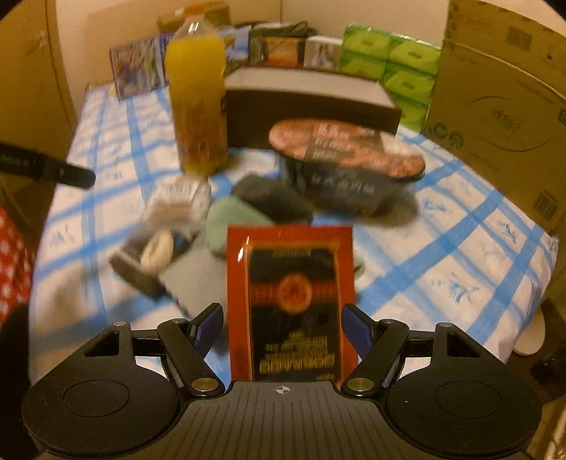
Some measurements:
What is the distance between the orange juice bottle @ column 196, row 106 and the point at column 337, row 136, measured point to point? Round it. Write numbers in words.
Twenty centimetres.
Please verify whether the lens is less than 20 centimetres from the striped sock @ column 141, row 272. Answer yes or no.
No.
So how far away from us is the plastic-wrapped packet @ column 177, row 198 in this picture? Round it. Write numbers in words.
Twenty-seven centimetres.
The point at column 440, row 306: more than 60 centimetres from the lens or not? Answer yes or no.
No.
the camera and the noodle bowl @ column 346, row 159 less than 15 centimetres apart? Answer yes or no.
No.
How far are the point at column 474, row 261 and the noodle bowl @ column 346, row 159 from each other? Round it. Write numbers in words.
Twenty-three centimetres.
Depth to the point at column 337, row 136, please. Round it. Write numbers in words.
Thirty-three centimetres.
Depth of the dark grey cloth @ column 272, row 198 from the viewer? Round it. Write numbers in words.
Twenty-eight centimetres.
